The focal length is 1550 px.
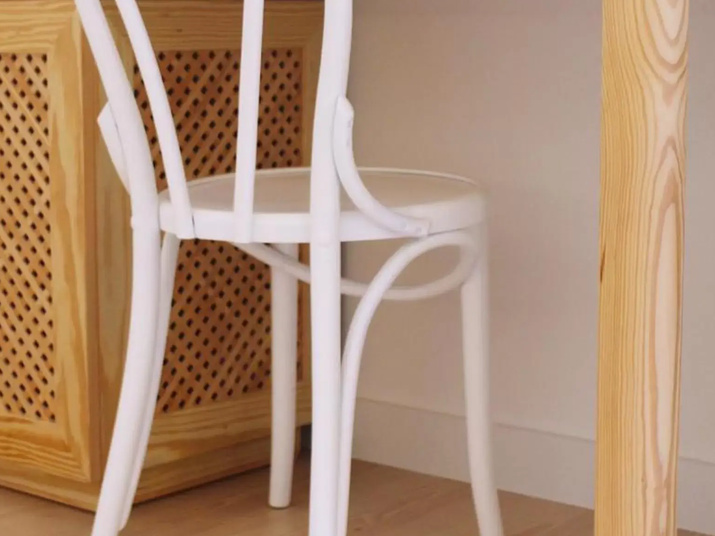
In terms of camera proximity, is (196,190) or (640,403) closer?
(640,403)

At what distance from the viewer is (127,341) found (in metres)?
2.12

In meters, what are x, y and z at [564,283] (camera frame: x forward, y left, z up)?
(2.17, -0.29, -0.02)

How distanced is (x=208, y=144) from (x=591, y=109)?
0.54 m

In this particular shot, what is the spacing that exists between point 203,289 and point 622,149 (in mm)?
845

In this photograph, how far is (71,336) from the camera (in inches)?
82.1

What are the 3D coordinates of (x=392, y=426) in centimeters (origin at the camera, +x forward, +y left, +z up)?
(240, -5, -24)

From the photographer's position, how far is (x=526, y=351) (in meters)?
2.23

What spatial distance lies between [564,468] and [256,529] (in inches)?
17.6

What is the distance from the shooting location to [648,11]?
150 centimetres

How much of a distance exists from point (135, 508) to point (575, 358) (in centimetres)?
65

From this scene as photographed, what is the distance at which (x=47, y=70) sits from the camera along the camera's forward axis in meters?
2.06

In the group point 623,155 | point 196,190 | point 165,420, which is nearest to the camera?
point 623,155

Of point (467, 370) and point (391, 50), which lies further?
point (391, 50)

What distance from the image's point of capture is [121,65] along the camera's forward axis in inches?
68.0

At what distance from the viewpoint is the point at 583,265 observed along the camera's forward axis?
84.6 inches

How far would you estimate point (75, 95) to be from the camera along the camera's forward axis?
203 centimetres

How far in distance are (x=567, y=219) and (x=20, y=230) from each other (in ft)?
2.49

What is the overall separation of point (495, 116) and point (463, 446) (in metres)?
0.49

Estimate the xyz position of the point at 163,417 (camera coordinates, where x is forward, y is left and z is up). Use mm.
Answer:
(2162, 271, -209)

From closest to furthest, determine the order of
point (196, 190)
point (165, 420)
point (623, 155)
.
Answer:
1. point (623, 155)
2. point (196, 190)
3. point (165, 420)

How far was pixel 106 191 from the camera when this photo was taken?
81.4 inches

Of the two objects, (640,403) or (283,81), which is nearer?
(640,403)
